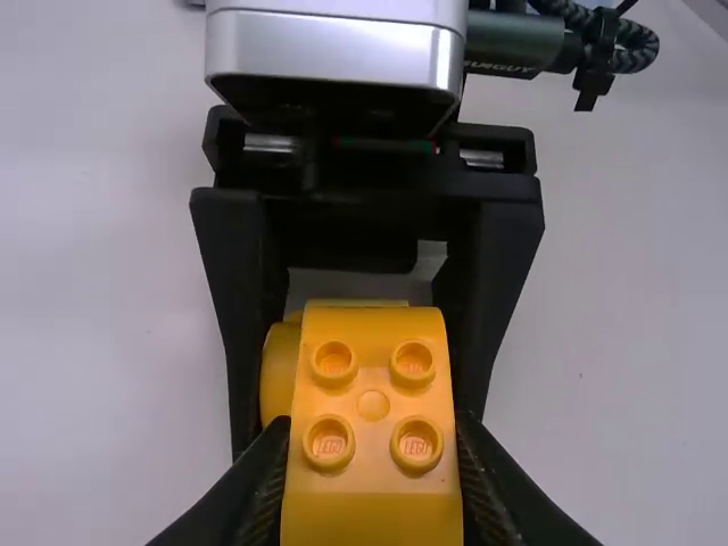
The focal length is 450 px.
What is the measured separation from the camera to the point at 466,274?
132 millimetres

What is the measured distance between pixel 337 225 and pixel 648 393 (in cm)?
12.9

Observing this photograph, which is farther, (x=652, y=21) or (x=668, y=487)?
(x=652, y=21)

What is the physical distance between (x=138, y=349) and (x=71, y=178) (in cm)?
12.0

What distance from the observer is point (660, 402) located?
0.523ft

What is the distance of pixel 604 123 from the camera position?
0.28 m

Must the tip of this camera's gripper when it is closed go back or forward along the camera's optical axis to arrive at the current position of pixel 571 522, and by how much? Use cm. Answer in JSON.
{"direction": "back", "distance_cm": 4.0}

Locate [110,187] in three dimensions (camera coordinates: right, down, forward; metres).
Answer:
(-0.133, -0.046, 0.222)

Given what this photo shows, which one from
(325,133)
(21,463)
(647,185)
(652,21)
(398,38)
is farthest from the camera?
(652,21)

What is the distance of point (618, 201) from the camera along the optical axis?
0.23 meters

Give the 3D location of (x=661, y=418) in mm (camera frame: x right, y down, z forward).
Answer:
(102, 50, 156)

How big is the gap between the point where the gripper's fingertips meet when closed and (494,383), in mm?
79

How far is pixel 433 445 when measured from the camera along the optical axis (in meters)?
0.08

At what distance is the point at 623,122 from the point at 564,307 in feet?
0.55

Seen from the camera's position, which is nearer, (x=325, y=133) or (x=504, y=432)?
(x=325, y=133)

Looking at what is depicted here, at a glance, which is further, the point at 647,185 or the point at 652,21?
the point at 652,21

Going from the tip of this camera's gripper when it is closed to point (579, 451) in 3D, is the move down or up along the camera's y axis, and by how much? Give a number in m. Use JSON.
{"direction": "down", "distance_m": 0.023}

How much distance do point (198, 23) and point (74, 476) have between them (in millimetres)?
343

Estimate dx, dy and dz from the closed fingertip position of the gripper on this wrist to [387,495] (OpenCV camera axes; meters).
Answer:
(0.002, 0.005, -0.016)

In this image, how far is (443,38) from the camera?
0.07 meters

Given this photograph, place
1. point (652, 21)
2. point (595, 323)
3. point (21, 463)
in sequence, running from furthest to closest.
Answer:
point (652, 21)
point (595, 323)
point (21, 463)

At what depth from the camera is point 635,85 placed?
1.016 feet

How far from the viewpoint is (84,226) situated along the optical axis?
0.669 ft

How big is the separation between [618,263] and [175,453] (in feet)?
0.64

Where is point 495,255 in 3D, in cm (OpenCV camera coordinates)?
(3.4, -0.6, 12.4)

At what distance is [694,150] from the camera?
262mm

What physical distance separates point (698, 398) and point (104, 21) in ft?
1.50
